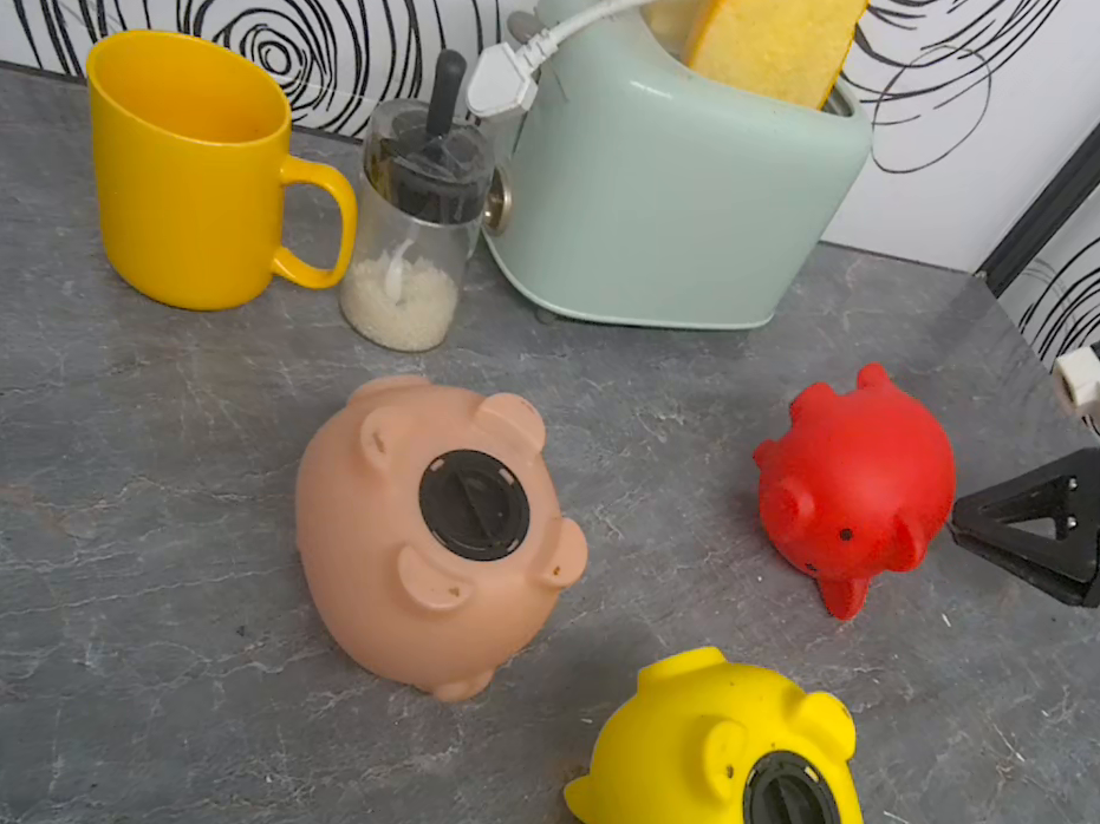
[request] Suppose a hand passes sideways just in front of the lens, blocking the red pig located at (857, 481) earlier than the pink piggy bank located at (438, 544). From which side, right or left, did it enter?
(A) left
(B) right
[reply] (B)
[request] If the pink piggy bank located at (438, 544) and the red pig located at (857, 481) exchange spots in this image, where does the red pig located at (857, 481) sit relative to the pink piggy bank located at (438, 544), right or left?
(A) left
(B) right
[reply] (A)
